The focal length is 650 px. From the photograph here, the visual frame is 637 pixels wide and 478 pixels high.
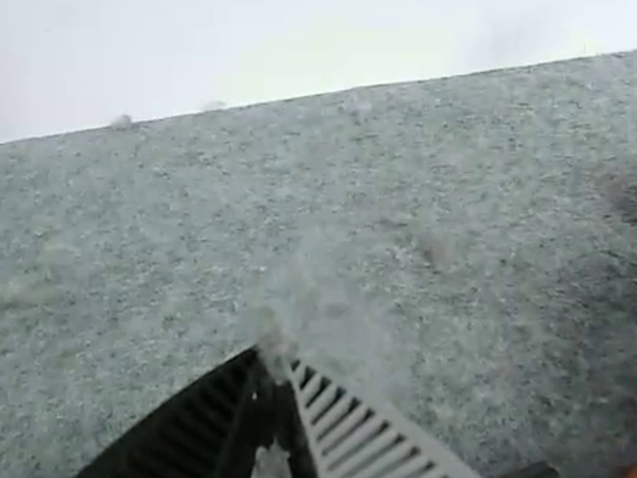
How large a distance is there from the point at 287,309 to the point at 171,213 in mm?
101

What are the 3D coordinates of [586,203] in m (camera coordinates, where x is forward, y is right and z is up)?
(0.341, 0.140, 0.019)

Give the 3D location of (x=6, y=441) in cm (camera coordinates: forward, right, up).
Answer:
(23.6, -11.5, -7.5)

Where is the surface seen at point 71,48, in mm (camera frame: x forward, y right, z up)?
(400, -152, 117)

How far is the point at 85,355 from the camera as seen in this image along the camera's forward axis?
10.55 inches

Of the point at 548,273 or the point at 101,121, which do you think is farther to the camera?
the point at 101,121

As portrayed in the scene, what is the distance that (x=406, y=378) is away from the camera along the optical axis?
252mm

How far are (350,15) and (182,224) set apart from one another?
0.19 metres

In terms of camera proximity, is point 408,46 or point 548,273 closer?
point 548,273

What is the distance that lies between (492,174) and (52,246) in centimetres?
24.0

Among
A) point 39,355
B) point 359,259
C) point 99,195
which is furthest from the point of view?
point 99,195

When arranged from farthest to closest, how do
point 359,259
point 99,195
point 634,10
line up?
point 634,10, point 99,195, point 359,259

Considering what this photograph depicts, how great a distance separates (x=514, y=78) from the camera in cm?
46.3

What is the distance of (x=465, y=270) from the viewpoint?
0.991ft

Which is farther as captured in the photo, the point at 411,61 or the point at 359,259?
the point at 411,61

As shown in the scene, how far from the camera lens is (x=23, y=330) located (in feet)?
0.92

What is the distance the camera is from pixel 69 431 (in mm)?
238

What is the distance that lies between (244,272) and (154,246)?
0.05 meters

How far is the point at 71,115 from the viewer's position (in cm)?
42.4

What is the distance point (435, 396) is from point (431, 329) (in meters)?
0.04

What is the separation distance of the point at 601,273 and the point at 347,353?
12.6 cm

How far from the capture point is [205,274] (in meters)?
0.31

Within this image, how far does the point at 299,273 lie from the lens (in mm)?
305
